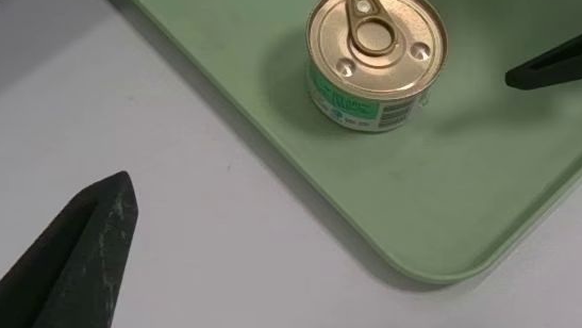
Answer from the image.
what depth is pixel (323, 36) at
A: 111.7 centimetres
B: 32.3 centimetres
C: 60.0 centimetres
D: 17.3 centimetres
B
What is the depth value of pixel (51, 54)?
A: 65.7 centimetres
B: 36.0 centimetres
B
What distance separates pixel (371, 13) from pixel (51, 54)?
A: 102.5 centimetres
B: 30.1 centimetres
C: 16.3 centimetres
D: 55.5 centimetres
C
What is the depth value of pixel (572, 209)?
A: 32.7 centimetres
B: 14.8 centimetres
C: 48.6 centimetres
D: 22.0 centimetres
A
Give me the range from the camera to pixel (152, 239).
A: 31.8 centimetres
B: 63.1 centimetres
A
